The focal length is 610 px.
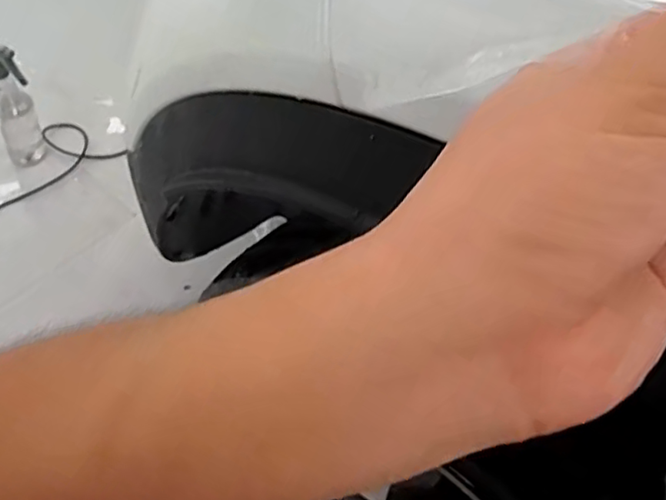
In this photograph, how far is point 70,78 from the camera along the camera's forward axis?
62.08 inches

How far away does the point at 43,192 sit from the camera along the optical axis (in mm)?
1248

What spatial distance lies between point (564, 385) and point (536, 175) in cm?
4.9

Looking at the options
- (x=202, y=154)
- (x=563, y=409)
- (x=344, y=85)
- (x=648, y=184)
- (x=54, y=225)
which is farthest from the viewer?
(x=54, y=225)

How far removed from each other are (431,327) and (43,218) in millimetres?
1283

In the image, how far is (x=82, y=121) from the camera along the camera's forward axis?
163.2 cm

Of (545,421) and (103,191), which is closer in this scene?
(545,421)

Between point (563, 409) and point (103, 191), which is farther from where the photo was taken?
point (103, 191)

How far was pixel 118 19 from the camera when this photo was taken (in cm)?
159.5

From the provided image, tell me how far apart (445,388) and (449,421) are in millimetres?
11

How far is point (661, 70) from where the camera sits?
0.141 meters

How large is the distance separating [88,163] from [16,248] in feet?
0.801

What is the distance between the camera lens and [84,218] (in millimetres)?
1294

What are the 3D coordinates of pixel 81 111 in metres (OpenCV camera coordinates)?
(-0.701, -0.392, 1.603)

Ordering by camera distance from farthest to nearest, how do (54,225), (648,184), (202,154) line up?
(54,225), (202,154), (648,184)

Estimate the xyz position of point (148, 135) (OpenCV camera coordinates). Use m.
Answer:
(-0.171, -0.107, 0.542)

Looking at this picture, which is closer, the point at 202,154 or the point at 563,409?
the point at 563,409

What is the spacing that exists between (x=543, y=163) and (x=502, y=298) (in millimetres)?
31

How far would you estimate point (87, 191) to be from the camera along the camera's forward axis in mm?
1282

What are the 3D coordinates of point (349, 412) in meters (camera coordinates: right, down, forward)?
(0.003, 0.039, 0.157)

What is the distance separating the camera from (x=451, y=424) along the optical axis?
0.520 ft

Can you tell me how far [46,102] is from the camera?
155.5cm
